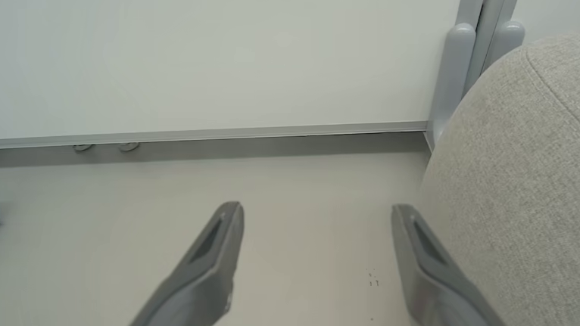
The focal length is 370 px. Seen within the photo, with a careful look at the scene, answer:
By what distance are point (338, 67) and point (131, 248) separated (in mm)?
409

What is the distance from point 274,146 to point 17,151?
524mm

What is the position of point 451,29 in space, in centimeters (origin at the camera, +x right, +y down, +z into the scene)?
(22.4, -18.5, 51.5)

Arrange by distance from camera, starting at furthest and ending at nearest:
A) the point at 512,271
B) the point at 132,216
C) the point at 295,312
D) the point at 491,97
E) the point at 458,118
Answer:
the point at 132,216 > the point at 295,312 > the point at 458,118 > the point at 491,97 > the point at 512,271

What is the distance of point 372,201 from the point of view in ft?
1.913

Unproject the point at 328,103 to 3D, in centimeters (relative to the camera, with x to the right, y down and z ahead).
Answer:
(6.1, -9.4, 59.7)

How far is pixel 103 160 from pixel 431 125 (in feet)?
1.952

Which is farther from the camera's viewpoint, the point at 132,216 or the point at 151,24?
the point at 132,216

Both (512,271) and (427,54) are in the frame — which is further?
(427,54)

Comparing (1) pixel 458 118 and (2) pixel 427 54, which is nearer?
(1) pixel 458 118

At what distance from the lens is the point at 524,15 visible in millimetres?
500

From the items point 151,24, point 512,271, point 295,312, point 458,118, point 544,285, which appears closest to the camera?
point 544,285

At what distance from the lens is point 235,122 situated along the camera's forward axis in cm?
62.4

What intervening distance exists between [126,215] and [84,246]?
7.4 centimetres

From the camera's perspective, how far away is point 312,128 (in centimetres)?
62.9

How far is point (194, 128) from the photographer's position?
0.632 metres

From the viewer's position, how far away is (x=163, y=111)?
0.614 metres

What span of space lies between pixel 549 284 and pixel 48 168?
2.605 ft

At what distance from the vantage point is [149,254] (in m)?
0.544

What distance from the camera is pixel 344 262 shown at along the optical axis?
507 millimetres

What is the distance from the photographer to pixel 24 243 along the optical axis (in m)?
0.579

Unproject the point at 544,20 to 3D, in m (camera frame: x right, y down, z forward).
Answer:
(0.349, -0.196, 0.502)

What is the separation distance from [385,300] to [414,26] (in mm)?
370
